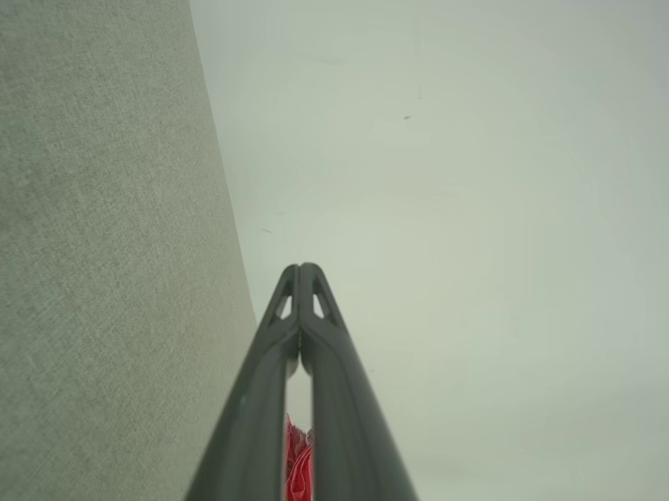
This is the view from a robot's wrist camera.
the spot at pixel [111, 297] distance to camera: 18 centimetres
greater camera distance (the spot at pixel [155, 194], the spot at pixel [526, 212]): the spot at pixel [526, 212]
less depth (the spot at pixel [629, 193] vs the spot at pixel [3, 143]): the spot at pixel [3, 143]
depth reading for the spot at pixel [581, 73]: 48 centimetres
distance from camera to the spot at pixel [161, 398]: 23 centimetres
